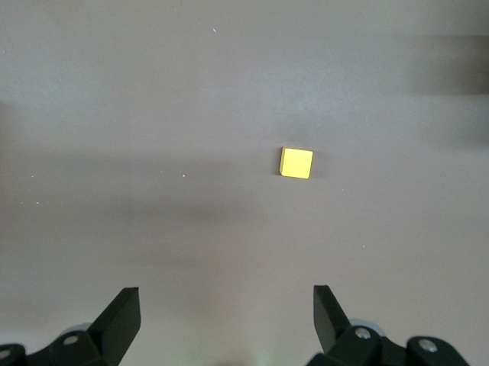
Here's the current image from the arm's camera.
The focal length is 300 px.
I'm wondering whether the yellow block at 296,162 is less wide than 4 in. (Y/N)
Y
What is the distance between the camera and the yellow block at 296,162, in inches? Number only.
21
